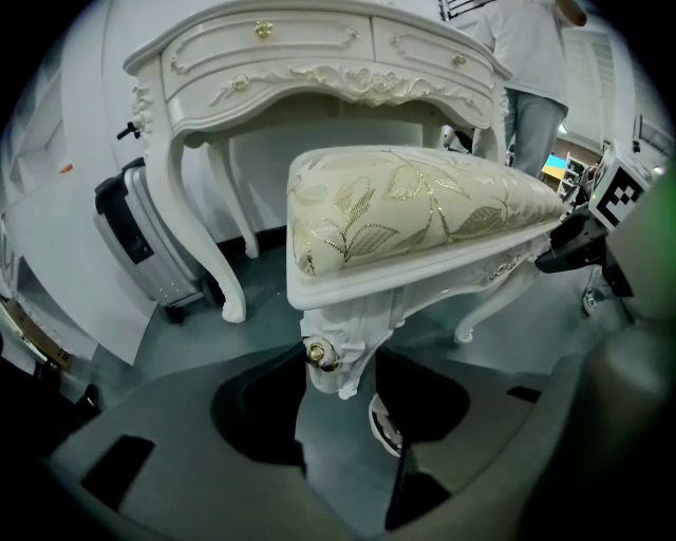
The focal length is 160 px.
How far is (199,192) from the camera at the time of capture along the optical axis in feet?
1.576

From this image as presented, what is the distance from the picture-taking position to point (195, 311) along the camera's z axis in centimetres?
49.5

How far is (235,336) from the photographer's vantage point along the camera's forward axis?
0.441m

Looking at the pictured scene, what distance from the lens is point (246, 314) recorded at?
19.63 inches

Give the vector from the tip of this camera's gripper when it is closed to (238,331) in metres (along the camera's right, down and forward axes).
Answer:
(-0.347, 0.157, 0.344)

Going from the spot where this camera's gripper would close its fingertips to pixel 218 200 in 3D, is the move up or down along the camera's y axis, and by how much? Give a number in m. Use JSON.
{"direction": "up", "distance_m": 0.307}

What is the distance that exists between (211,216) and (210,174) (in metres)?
0.225

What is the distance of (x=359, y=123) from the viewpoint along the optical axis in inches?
18.74

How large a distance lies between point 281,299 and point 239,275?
262 mm

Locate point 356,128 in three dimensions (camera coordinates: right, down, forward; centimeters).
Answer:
(5.9, -53.0, 48.9)

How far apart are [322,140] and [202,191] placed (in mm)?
517

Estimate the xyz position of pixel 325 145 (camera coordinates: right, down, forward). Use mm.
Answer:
(-56, -463, 513)

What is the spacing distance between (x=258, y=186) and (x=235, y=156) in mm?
145

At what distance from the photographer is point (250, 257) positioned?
655 millimetres

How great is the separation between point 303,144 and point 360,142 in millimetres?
222

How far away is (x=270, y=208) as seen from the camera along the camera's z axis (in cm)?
62.6

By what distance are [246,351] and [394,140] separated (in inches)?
37.41

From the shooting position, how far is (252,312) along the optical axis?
19.86 inches

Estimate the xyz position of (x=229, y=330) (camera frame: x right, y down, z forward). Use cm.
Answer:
(-37.4, 21.0, 45.4)

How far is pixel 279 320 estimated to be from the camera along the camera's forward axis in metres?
0.483

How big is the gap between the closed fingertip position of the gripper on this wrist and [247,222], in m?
0.610
